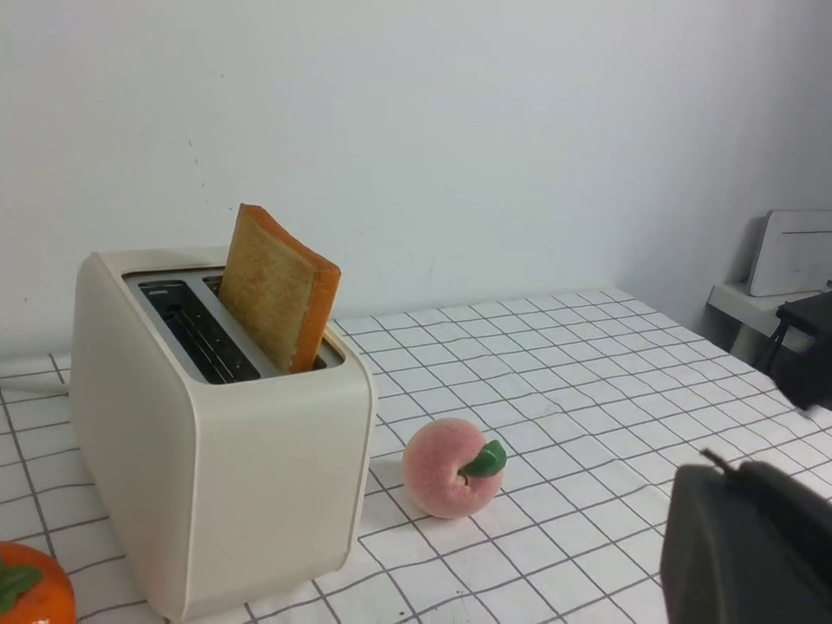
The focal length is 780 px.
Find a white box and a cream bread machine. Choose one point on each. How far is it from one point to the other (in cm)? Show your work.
White box: pixel (791, 250), depth ~ 132.0 cm
Cream bread machine: pixel (224, 468), depth ~ 41.7 cm
Offset across the image ~ 75.4 cm
Depth offset = 132.0 - 41.7 = 90.3 cm
Distance = sqrt(offset across the image**2 + depth offset**2) = sqrt(75.4**2 + 90.3**2) = 117.6 cm
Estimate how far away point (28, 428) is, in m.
0.608
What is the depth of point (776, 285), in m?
1.328
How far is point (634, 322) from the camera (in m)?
1.055
